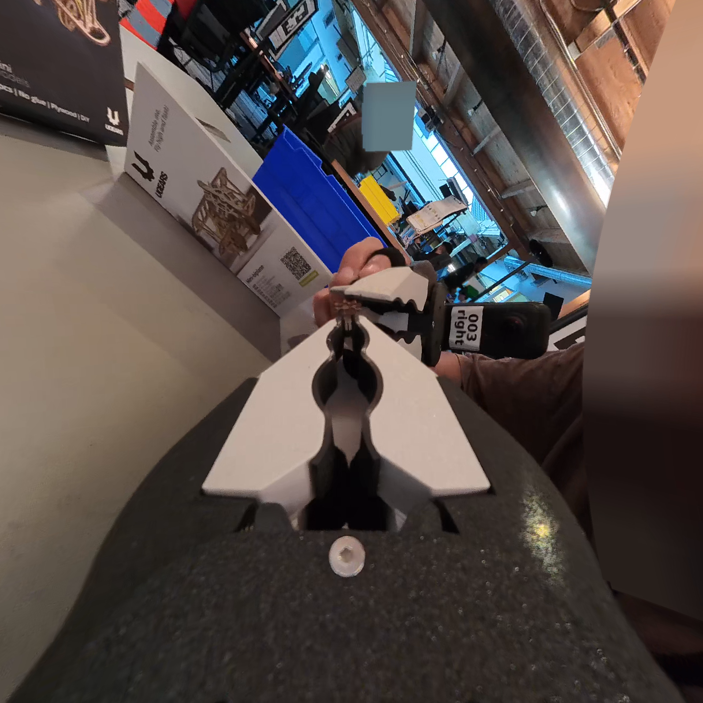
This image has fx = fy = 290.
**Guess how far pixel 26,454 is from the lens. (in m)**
0.097 meters

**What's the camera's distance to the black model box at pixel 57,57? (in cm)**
17.3 centimeters

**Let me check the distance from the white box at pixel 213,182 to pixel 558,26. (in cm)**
474.2 centimeters

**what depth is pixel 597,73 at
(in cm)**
302.7 centimeters

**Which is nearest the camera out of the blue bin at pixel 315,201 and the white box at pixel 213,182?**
the white box

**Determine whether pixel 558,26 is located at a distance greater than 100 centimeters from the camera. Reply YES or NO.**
YES

